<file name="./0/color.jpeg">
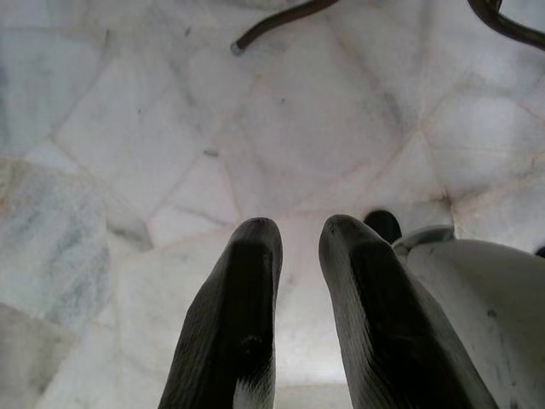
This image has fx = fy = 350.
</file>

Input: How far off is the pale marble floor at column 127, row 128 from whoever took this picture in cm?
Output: 79.4 cm
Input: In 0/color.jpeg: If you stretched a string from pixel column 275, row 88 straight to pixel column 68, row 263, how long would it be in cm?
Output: 60.7 cm
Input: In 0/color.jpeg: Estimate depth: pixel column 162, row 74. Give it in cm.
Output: 78.7 cm
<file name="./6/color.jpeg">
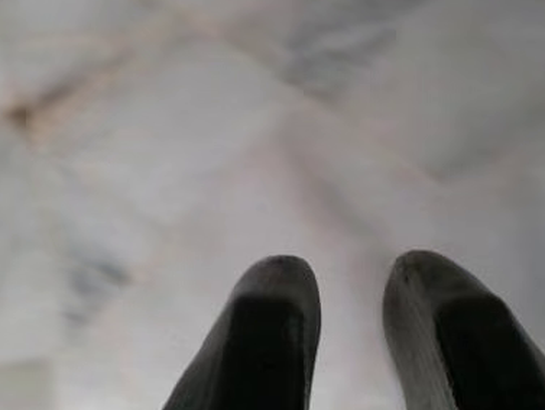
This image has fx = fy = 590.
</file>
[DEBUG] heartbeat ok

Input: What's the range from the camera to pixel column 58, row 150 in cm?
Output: 82.3 cm
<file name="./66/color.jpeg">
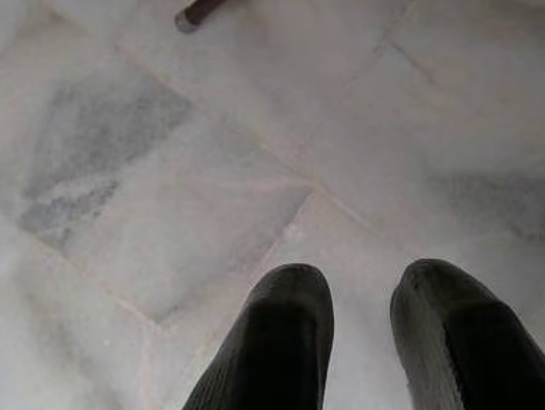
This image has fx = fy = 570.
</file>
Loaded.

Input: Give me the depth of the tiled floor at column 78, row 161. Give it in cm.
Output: 76.8 cm
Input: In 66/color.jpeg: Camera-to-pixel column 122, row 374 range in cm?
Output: 71.8 cm
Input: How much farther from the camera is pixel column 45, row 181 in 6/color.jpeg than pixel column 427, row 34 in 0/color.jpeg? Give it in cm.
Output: 14.0 cm
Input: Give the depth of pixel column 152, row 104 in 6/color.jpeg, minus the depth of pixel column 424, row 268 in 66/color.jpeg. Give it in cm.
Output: 71.1 cm
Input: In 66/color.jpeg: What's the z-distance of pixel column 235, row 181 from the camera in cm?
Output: 72.5 cm
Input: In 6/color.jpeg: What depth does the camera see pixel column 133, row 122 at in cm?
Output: 80.8 cm
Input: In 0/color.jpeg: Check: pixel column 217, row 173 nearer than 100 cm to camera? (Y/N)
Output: Y
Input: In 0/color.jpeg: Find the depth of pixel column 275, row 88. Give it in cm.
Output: 72.6 cm
